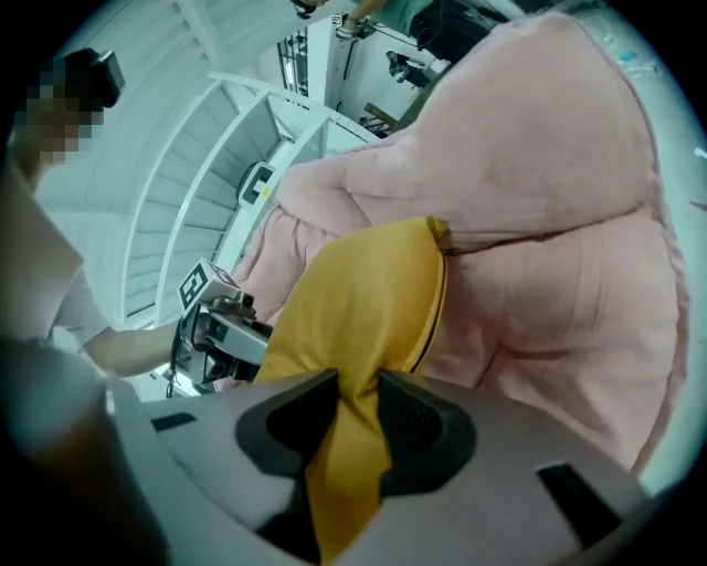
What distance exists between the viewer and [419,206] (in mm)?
215

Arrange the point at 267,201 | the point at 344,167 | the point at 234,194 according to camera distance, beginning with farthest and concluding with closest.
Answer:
1. the point at 234,194
2. the point at 267,201
3. the point at 344,167

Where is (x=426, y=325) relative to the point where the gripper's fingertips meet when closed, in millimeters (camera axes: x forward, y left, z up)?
(5, -56, 25)

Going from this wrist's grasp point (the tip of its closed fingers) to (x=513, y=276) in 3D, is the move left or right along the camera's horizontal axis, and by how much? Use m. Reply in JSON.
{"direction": "right", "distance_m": 0.166}

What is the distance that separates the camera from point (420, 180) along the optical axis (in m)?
0.185

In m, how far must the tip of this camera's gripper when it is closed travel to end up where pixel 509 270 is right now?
0.183

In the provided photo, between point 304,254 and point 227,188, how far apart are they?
1100 mm

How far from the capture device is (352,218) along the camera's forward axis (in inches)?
14.35

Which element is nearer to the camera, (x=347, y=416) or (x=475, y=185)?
(x=347, y=416)

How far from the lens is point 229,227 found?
1.211m

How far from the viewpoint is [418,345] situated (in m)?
0.108

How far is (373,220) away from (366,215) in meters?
0.024

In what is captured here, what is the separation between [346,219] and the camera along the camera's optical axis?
0.377 meters

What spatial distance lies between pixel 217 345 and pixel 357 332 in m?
0.154

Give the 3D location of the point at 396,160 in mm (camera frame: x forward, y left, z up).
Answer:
(200, -54, 176)

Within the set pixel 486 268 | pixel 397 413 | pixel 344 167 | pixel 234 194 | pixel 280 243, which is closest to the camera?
pixel 397 413

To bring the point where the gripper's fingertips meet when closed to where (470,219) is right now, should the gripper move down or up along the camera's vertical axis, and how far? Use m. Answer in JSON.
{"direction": "up", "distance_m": 0.132}

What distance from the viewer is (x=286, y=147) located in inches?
47.46

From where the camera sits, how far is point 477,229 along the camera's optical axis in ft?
0.556

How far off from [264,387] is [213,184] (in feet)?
4.261

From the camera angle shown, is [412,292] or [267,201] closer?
[412,292]

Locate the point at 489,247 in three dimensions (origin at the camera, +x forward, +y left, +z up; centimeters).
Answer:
(17.4, -16.6, 4.9)

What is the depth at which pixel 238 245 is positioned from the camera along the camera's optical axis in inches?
29.52

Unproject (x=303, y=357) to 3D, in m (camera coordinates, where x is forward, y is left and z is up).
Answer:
(0.119, 0.041, -0.054)

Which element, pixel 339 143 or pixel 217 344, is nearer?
pixel 217 344

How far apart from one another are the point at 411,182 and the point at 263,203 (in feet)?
2.682

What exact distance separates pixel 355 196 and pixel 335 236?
126 mm
